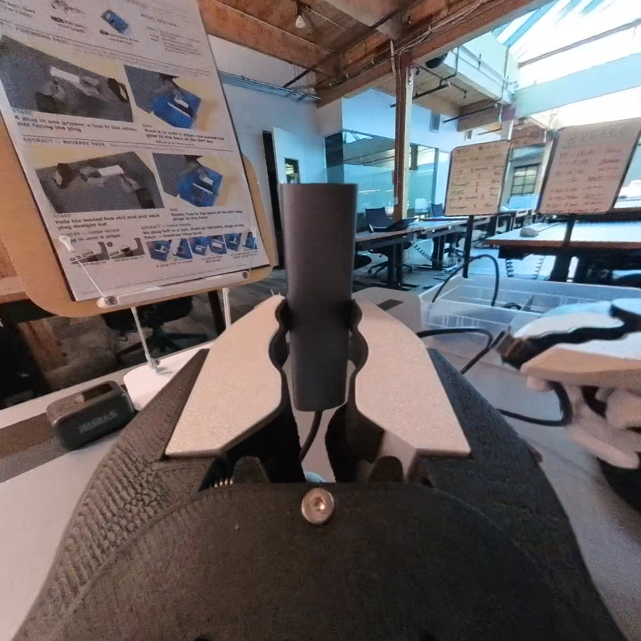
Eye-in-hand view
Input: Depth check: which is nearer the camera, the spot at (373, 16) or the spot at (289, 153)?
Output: The spot at (373, 16).
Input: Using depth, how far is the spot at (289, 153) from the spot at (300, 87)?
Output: About 1.09 meters.
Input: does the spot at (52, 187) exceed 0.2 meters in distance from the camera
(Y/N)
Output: Y.
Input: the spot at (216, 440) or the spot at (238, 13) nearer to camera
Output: The spot at (216, 440).
